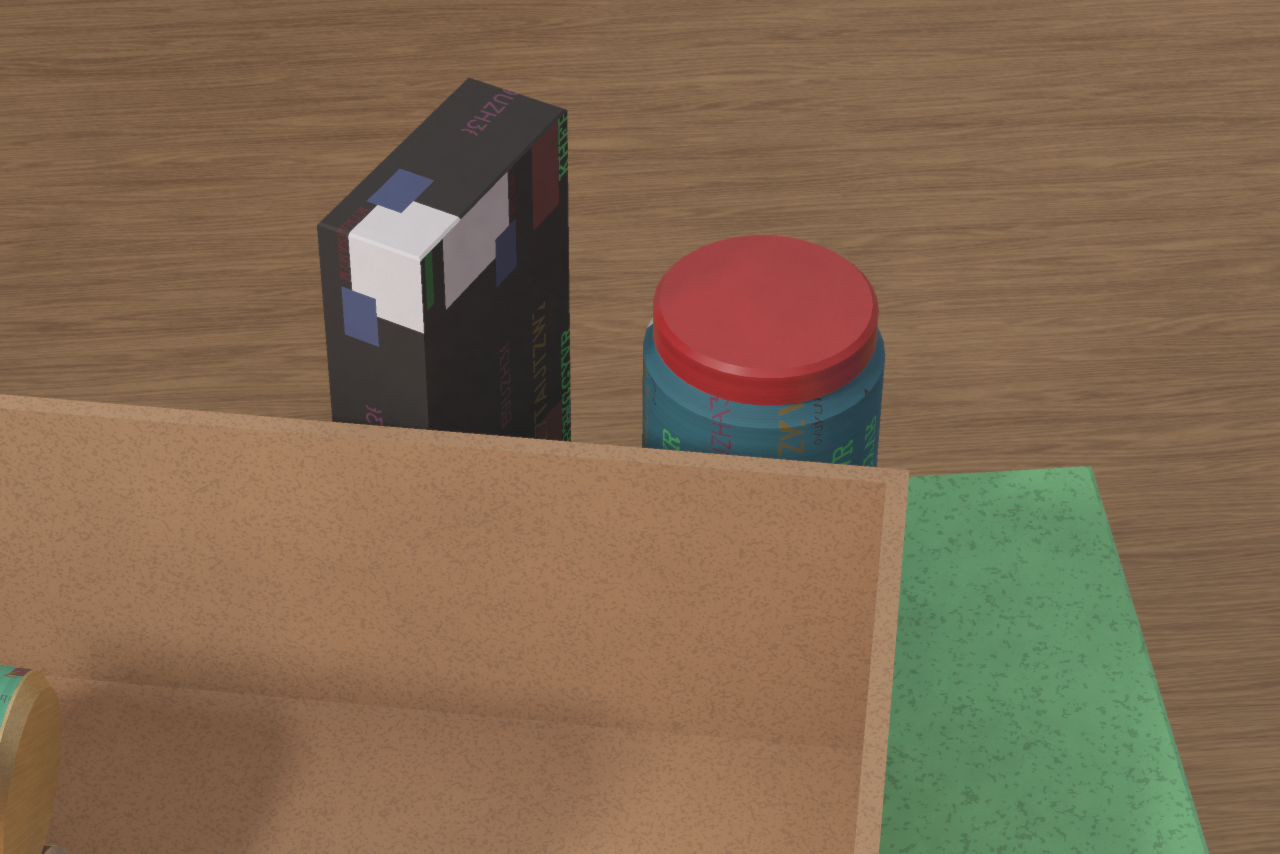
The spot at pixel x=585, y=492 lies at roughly 94.0 centimetres from the camera.
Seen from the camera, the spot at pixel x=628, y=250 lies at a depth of 219.9 centimetres.
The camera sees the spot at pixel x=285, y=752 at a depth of 99.8 centimetres.
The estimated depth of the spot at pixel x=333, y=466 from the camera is 94.5 centimetres.
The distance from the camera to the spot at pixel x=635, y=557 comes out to 95.5 centimetres.
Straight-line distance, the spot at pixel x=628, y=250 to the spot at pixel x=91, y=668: 121.1 centimetres.
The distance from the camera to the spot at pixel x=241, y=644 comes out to 100.2 centimetres.
